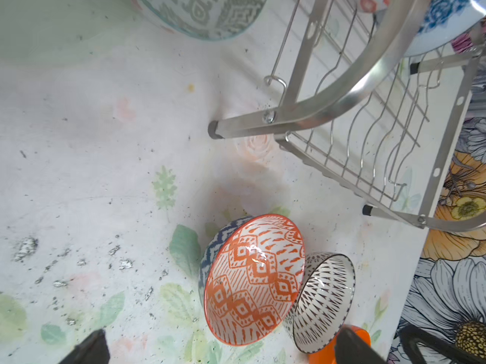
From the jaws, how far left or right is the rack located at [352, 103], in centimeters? Right by 6.9 cm
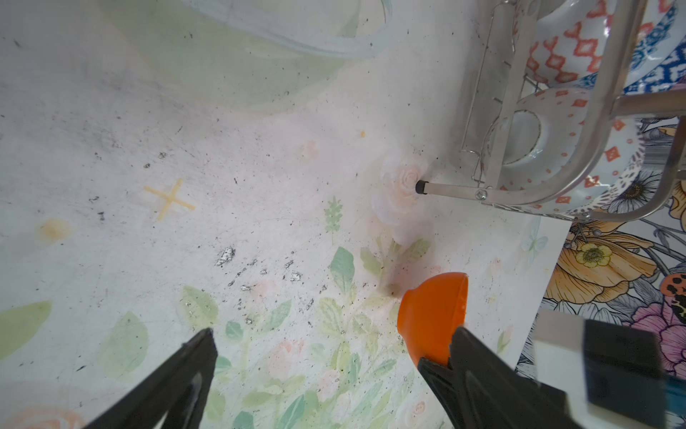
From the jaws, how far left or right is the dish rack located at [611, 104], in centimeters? Right by 18.5 cm
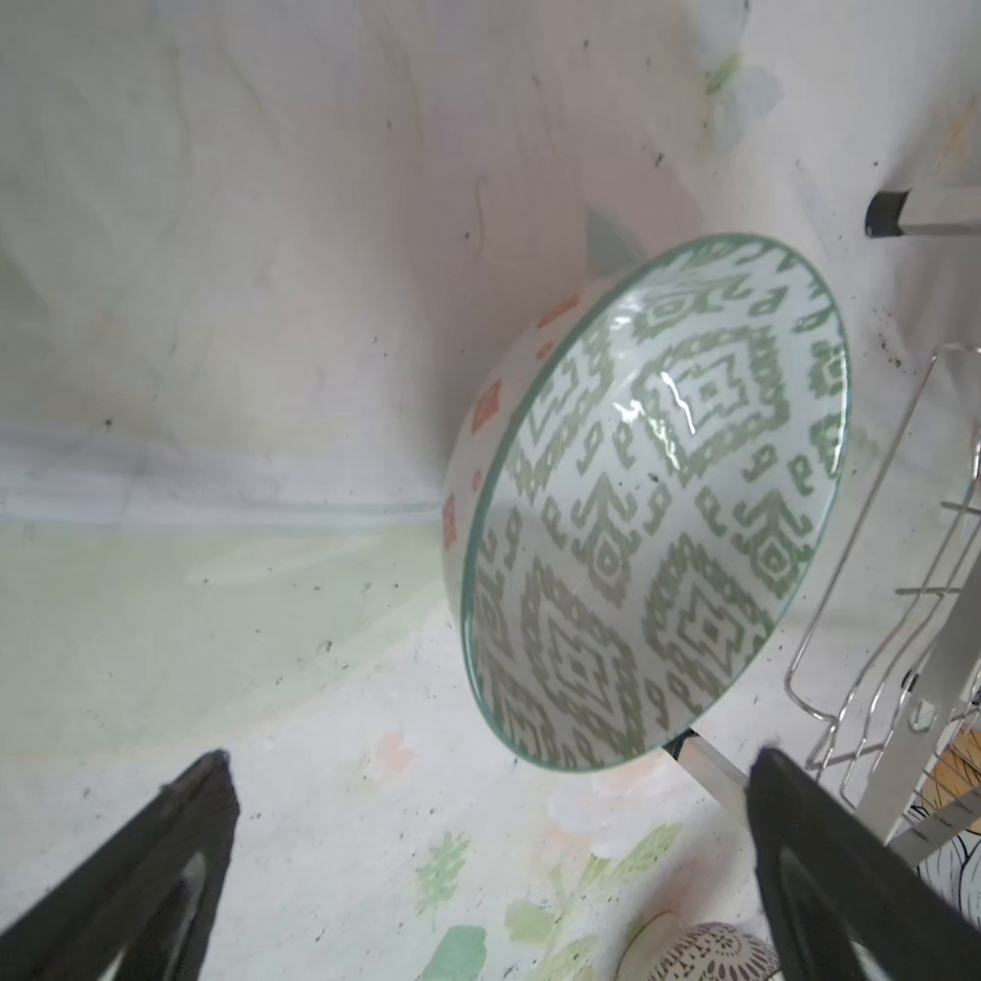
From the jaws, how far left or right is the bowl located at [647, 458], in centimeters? Right by 5.2 cm
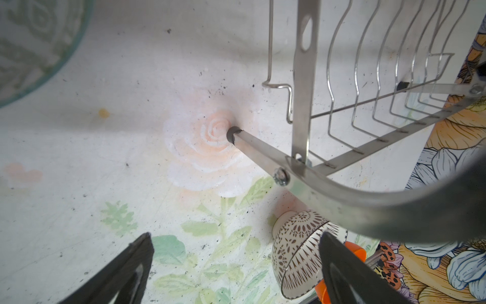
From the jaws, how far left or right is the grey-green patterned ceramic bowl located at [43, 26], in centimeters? Left by 9.6 cm
